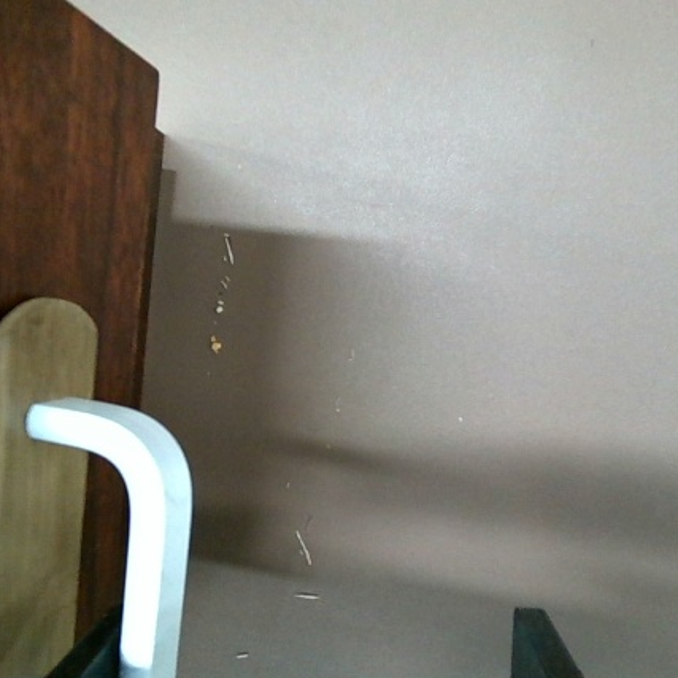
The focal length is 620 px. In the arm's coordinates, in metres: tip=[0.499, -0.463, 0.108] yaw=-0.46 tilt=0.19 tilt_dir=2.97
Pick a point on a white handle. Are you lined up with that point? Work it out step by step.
White handle: at (132, 440)
Where the gripper would land: (395, 487)
Offset right in the image ≈ -0.032 m
Offset up in the image ≈ 0.057 m
Image right, in the arm's axes = (cos(yaw), sin(yaw)) = (cos(-0.46), sin(-0.46)) = (0.896, -0.444)
Image up, in the arm's axes = (-sin(yaw), cos(yaw)) = (0.444, 0.896)
Move = offset right · image right + offset up · image up = -0.032 · (0.896, -0.444) + 0.057 · (0.444, 0.896) = (-0.003, 0.065) m
New position = tip + move = (0.499, -0.463) + (-0.003, 0.065) = (0.496, -0.398) m
Distance to move = √((-0.003)² + 0.065²) = 0.065 m
Lined up (within 0.02 m)? 0.065 ≥ 0.02, so no
